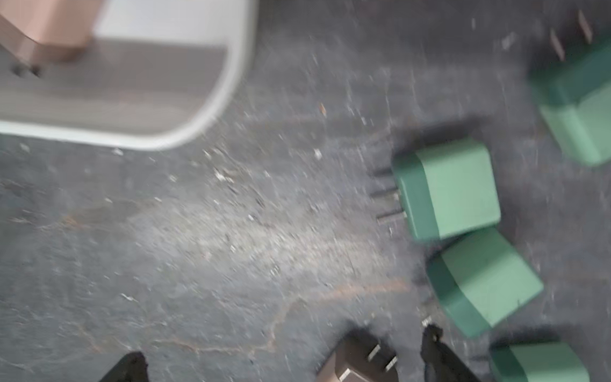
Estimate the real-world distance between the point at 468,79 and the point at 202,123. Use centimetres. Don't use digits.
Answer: fourteen centimetres
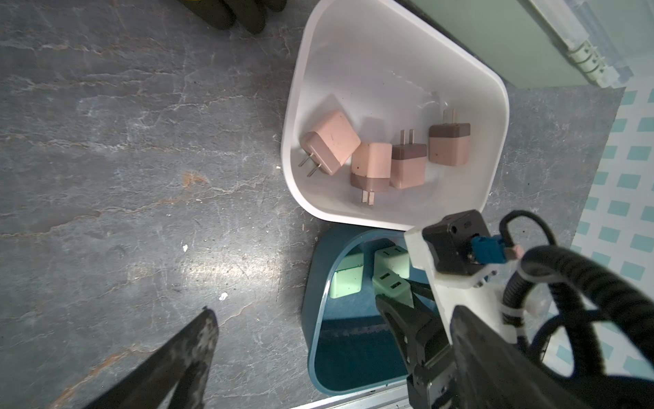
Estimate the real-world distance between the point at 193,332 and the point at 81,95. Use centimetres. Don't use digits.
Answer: nineteen centimetres
